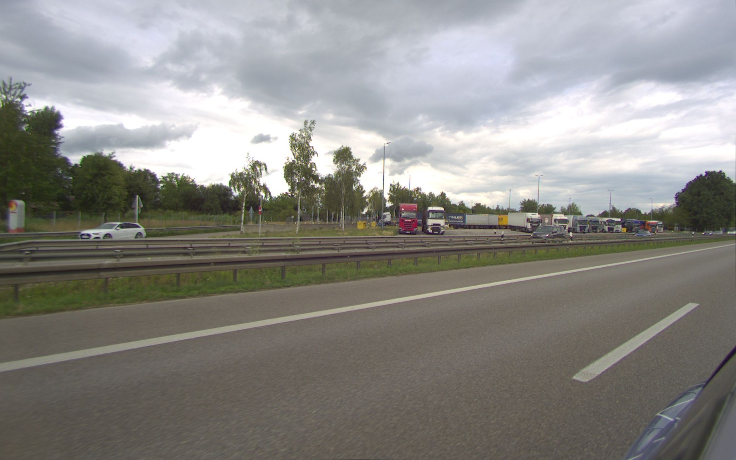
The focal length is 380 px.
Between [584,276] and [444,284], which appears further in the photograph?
[584,276]

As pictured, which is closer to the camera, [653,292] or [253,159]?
[653,292]

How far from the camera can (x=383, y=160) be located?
53.2 meters

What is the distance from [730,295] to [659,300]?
2.22 m

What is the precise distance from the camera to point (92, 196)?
37858 mm

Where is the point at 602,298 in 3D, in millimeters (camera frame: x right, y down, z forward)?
(5026, 1475, 7991)

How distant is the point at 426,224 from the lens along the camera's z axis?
58.0 metres

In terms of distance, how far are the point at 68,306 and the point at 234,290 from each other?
2934mm

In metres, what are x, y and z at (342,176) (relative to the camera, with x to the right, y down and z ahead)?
(-2.27, -5.28, 42.28)

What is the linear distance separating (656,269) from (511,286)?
784 centimetres

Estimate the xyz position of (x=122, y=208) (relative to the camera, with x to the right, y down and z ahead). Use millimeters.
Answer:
(-29260, -2039, 46337)

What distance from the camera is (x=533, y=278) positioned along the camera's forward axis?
10.9 m

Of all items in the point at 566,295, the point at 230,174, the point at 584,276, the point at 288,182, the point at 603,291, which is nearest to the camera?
the point at 566,295

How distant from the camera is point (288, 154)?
37.7 meters

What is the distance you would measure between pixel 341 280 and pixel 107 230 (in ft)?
77.5

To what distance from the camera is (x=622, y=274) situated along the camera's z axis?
479 inches

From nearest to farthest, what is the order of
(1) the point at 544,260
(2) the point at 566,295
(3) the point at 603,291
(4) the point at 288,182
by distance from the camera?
(2) the point at 566,295 < (3) the point at 603,291 < (1) the point at 544,260 < (4) the point at 288,182

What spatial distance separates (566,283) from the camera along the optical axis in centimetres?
997

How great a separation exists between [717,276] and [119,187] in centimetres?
4607

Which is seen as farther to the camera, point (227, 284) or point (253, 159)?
point (253, 159)

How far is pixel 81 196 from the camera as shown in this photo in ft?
122

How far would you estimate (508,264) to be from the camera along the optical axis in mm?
15170

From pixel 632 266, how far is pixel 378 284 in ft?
36.8
